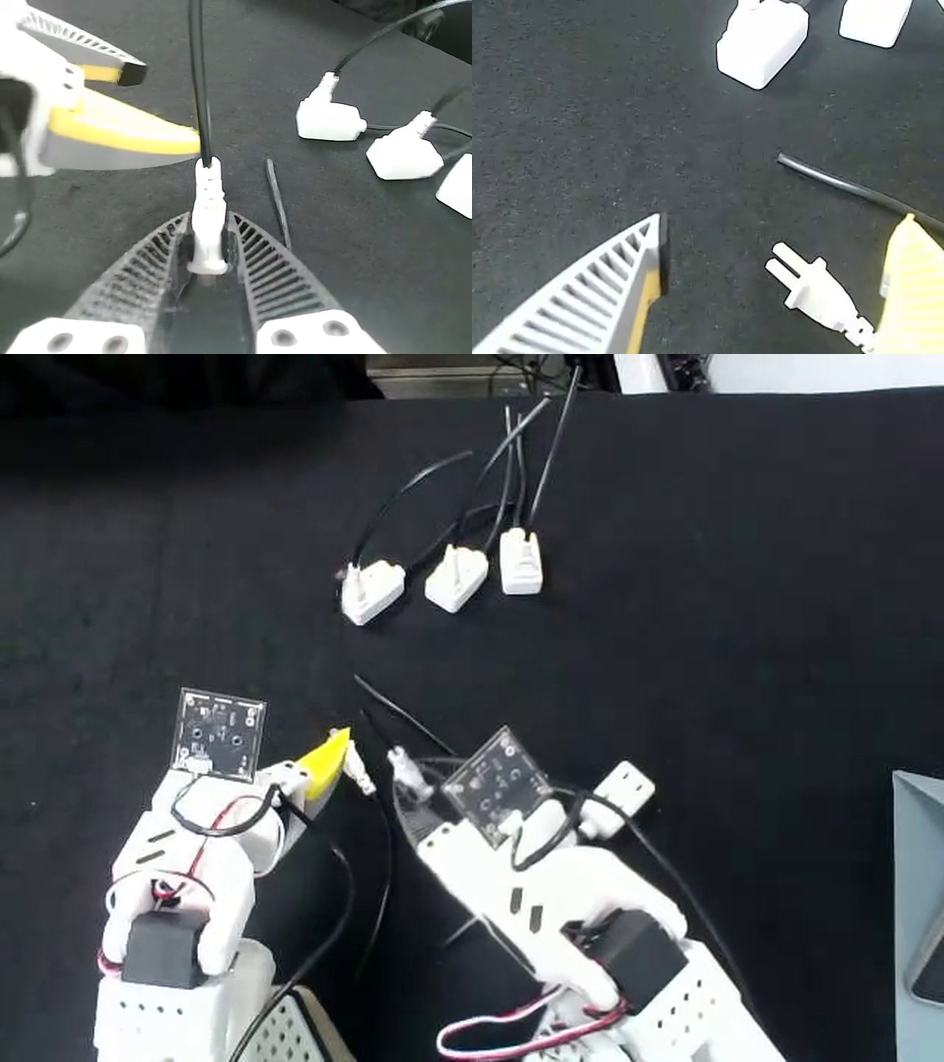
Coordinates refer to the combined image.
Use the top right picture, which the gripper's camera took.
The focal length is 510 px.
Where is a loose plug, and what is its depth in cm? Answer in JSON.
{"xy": [815, 291], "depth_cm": 18.8}
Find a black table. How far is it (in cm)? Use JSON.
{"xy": [512, 51], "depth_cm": 30.0}
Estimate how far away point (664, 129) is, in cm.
25.8
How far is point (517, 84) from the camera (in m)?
0.286
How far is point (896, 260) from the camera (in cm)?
10.9
